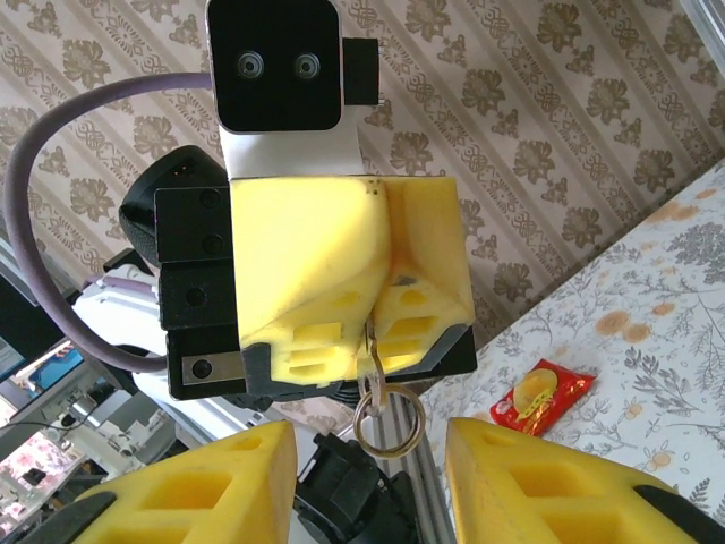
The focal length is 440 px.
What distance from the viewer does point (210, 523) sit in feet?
0.189

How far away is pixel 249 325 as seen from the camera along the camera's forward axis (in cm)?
8.2

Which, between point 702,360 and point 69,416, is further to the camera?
point 69,416

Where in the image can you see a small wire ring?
(385, 423)

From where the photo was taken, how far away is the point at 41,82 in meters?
0.645

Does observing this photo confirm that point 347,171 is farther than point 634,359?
No

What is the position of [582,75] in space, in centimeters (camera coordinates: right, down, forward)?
(33.0, -29.8, 66.6)

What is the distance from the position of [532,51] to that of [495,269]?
13.23 inches

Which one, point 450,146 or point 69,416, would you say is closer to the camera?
point 450,146

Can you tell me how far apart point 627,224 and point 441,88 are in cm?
37.8

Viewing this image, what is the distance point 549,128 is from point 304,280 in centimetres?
71.2

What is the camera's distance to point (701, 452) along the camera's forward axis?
33.5cm

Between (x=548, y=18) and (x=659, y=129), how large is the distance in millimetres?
248

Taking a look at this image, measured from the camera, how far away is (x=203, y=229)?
0.455 ft

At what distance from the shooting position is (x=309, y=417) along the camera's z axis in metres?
0.783

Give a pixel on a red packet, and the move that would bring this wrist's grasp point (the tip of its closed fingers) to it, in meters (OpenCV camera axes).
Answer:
[540, 397], offset (0.188, 0.100, 0.383)

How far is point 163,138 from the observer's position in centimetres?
66.7

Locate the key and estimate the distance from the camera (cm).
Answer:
(370, 365), 9.8 cm

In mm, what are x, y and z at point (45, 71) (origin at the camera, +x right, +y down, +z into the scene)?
(-470, -293, 642)

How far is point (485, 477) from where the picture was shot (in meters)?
0.066
